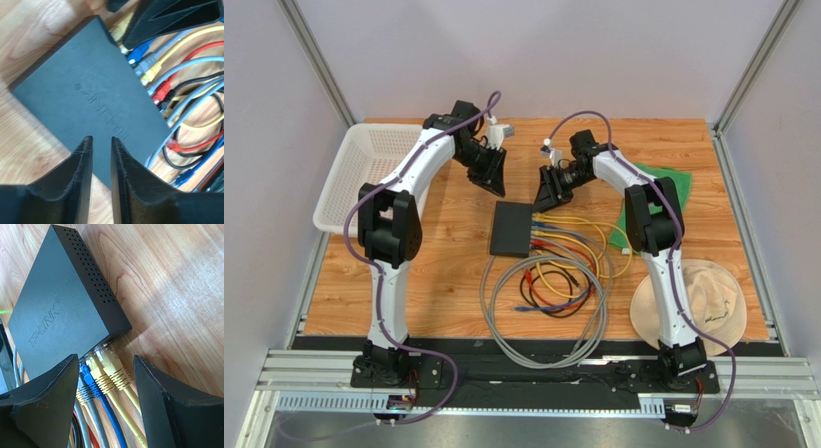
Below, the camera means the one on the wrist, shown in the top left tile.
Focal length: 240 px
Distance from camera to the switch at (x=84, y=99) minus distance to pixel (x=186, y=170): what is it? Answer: -0.176 m
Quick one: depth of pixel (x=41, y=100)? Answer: 0.204 m
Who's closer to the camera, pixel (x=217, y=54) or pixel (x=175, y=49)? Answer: pixel (x=175, y=49)
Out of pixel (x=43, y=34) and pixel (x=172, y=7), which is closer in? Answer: pixel (x=172, y=7)
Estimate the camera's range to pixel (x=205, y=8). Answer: 0.187 m
